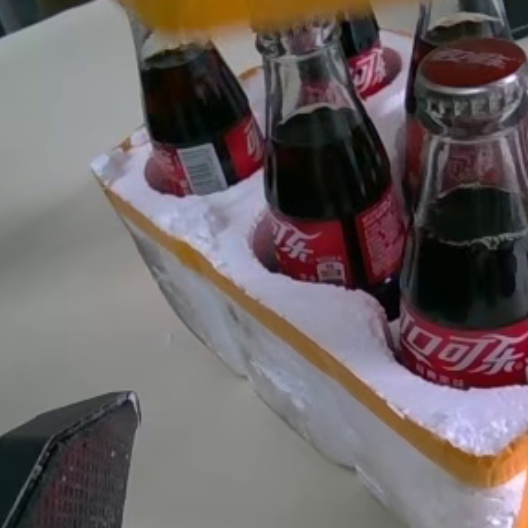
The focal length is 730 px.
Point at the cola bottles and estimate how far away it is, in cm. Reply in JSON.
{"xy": [475, 250], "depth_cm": 19.3}
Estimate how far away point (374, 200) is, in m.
0.256
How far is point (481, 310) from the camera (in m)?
0.201
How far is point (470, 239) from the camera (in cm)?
19.2
